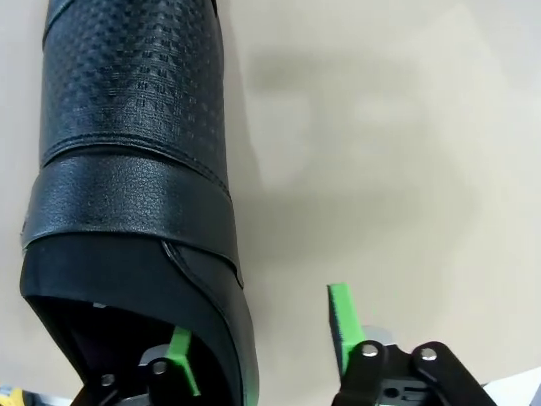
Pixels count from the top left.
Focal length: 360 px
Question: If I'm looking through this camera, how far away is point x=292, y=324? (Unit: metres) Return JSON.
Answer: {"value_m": 0.201}

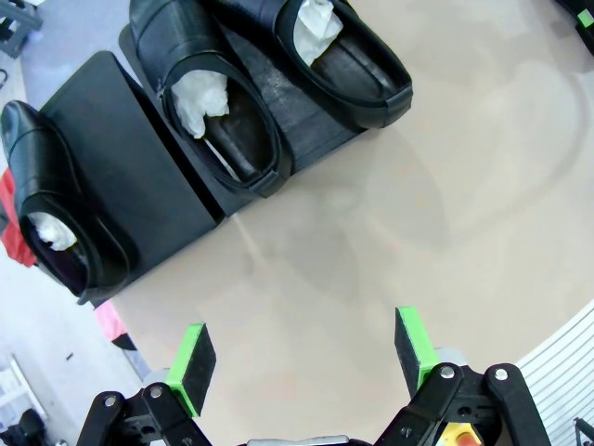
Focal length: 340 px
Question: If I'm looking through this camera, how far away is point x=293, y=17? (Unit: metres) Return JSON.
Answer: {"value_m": 0.221}

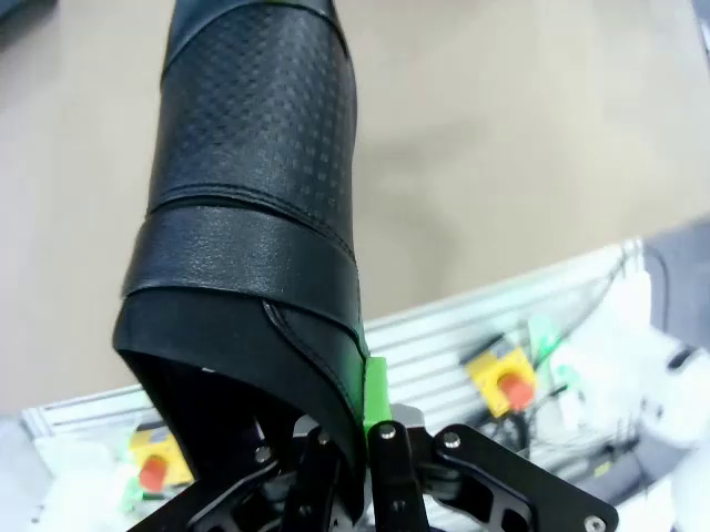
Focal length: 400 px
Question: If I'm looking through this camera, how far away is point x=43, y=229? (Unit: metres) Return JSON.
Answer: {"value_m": 0.301}

